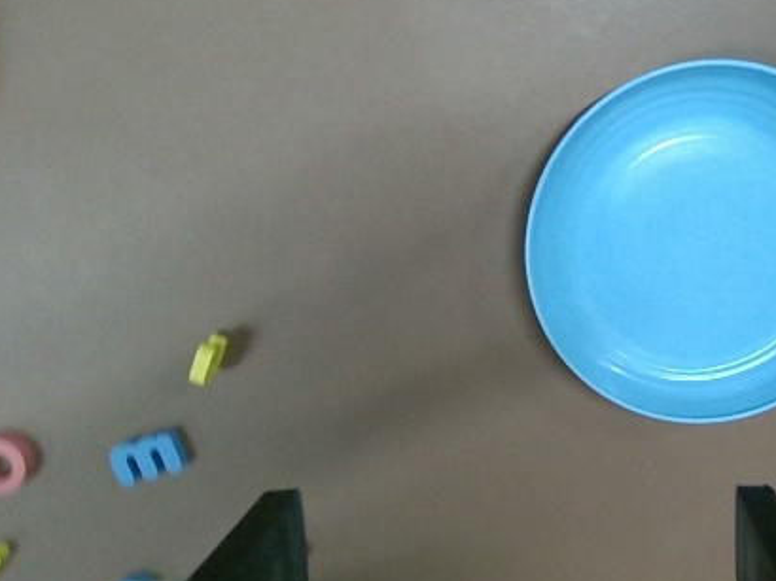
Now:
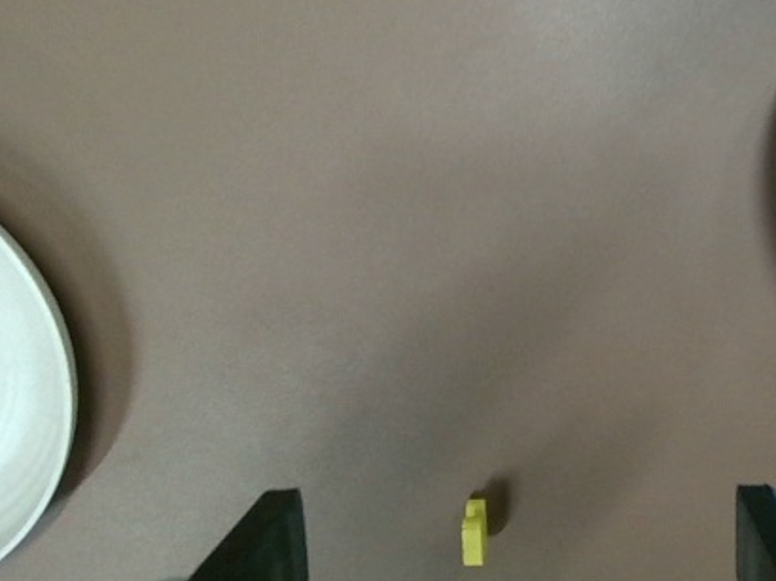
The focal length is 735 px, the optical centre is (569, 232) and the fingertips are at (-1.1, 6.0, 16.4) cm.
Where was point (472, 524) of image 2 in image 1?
[207, 350]
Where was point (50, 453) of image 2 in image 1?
out of view
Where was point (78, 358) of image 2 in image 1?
out of view
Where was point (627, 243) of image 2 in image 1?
[411, 188]
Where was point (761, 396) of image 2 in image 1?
[468, 339]
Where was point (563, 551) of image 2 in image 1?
[273, 400]
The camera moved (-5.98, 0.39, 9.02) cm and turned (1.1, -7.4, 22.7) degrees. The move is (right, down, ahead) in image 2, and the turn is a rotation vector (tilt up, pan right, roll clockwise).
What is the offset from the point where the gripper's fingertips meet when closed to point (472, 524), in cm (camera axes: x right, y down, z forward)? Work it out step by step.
In image 1: (207, 350)
Lens distortion: small
Corrected for the turn = (207, 350) rotated by (-1.1, 7.4, -22.7) degrees = (386, 465)
Parallax in x = 386 - 472 = -86 px
Pixels from centre = 386 - 569 = -183 px
Depth = (focal length * move right - pixels from centre * move ahead) / parallax = (735 * (-5.98) - (-183) * 9.02) / (-86) = (-4395.3 - (-1650.66)) / (-86) = -2744.64 / (-86) = 31.9 cm
Right of the camera = (x - centre x) * depth / focal length = (472 - 569) * 31.9 / 735 = -4.2 cm
Down from the camera = (y - centre y) * depth / focal length = (524 - 232) * 31.9 / 735 = 12.7 cm
From the fingertips = (right, down, depth) - fingertips = (-4.2, 12.7, 31.9) - (-1.1, 6.0, 16.4) = (-3.1, 6.7, 15.5) cm
Between the fingers? no
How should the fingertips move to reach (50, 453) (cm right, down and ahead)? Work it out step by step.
In image 1: out of view, so can't triangulate
Depth by eye ≈ 30.9 cm
Right of the camera ≈ -22.1 cm
Down from the camera ≈ 9.4 cm
From the fingertips = (right, down, depth) - fingertips = (-22.1, 9.4, 30.9) - (-1.1, 6.0, 16.4) = (-21.0, 3.4, 14.5) cm
Between the fingers? no
